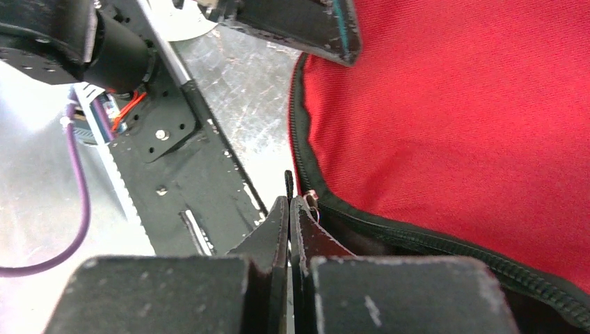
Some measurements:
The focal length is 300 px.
checking depth order, the spot at pixel [184, 250] or the spot at pixel [559, 275] nearer the camera?
=> spot at pixel [559, 275]
Is the spot at pixel [272, 99] or is the spot at pixel [458, 58] the farther one from the camera?
=> spot at pixel [272, 99]
Depth to the spot at pixel [86, 234], please. In cm, please. Leave out the unit.
=> 31.4
Give me the range from the camera to the spot at pixel [199, 145]. In cm, please. Leave out the unit.
=> 28.5
What's the depth to the spot at pixel [191, 47] in cm? Leave out the unit.
=> 29.9
